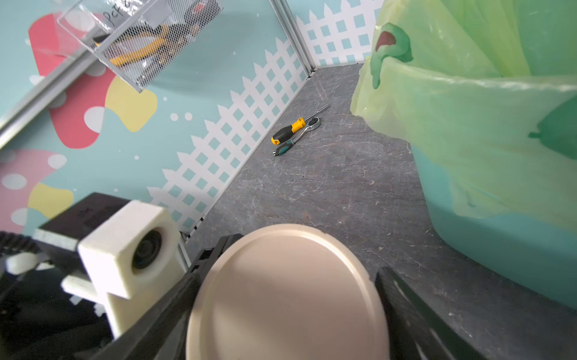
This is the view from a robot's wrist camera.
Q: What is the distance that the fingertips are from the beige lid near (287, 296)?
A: 0.01 metres
